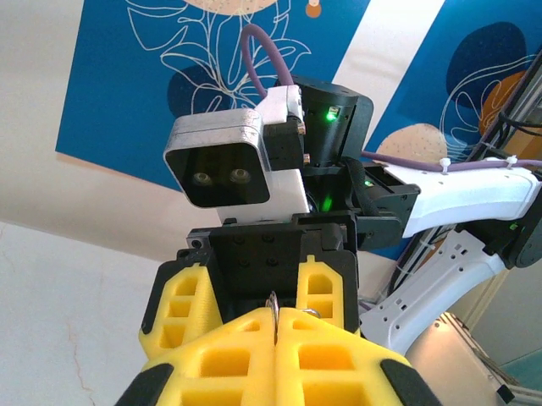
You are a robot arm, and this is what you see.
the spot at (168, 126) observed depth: 61 centimetres
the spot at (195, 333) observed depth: 14 centimetres
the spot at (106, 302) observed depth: 52 centimetres
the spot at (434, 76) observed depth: 64 centimetres
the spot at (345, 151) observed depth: 25 centimetres
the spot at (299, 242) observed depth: 17 centimetres
